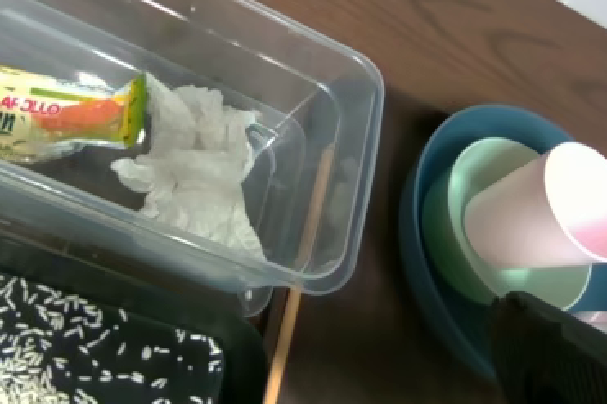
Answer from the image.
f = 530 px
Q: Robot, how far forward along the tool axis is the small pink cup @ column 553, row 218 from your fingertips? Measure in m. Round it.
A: Looks like 0.19 m.
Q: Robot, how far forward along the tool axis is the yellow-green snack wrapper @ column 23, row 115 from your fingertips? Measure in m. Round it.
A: Looks like 0.21 m.
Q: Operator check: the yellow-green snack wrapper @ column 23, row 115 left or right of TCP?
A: Left, that's it.
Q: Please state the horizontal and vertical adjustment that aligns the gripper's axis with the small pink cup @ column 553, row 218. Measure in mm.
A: The in-plane displacement from the gripper axis to the small pink cup @ column 553, row 218 amounts to 190 mm right and 114 mm down.
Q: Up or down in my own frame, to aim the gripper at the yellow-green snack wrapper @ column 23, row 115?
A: In the gripper's frame, pointing straight at the yellow-green snack wrapper @ column 23, row 115 requires the gripper to move down.
